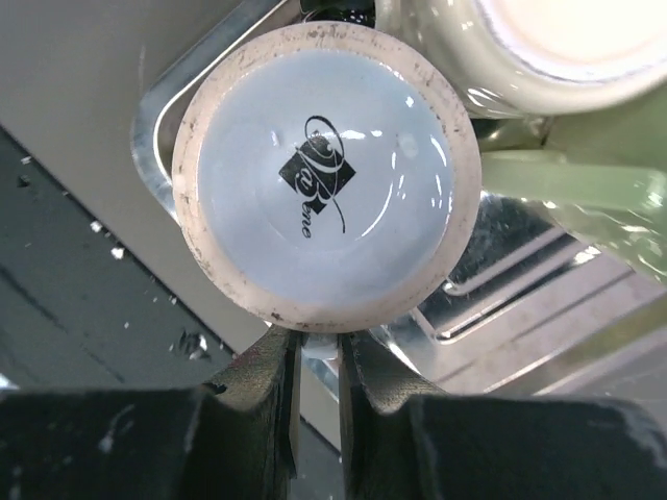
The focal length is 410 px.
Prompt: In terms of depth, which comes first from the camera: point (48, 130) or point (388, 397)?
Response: That would be point (388, 397).

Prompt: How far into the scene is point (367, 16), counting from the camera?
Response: Somewhere near 6.7 in.

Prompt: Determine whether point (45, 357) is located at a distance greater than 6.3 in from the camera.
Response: Yes

